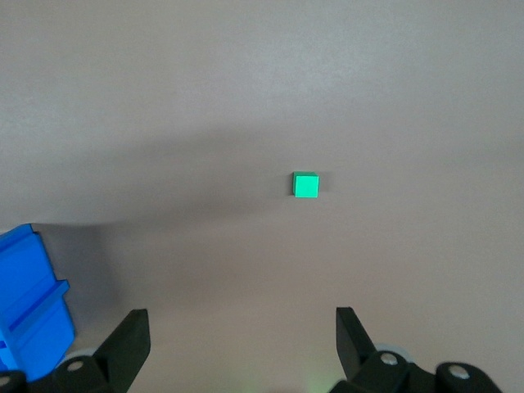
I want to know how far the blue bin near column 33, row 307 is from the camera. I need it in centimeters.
49.6 cm
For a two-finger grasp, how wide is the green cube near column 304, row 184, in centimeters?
4.1 cm
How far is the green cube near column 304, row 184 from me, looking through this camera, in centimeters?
49.6 cm
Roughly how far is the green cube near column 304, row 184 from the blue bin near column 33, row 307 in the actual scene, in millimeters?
471 mm
